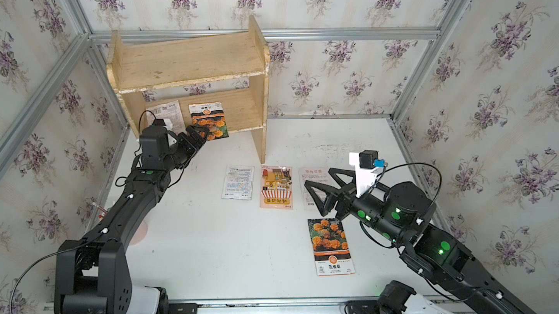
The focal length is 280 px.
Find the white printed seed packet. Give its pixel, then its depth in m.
(239, 179), 1.027 m
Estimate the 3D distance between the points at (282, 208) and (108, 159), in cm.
71.0
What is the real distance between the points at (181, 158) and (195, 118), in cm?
22.0
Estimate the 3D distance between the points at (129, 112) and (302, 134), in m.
0.680
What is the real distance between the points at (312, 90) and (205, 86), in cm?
44.3
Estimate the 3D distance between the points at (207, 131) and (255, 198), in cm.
31.7
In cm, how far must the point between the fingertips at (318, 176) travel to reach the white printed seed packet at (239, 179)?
43.3
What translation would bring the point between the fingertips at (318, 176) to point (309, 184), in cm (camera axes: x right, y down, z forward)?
-3.0, 1.2, -4.2
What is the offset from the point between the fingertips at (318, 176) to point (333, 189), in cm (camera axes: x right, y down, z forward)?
0.5, 1.5, -9.6
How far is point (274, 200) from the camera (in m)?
0.973
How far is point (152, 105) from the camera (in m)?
0.971
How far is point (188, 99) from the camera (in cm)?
98.5
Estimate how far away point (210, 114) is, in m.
0.936
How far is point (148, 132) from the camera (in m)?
0.664
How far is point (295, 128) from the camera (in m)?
1.205
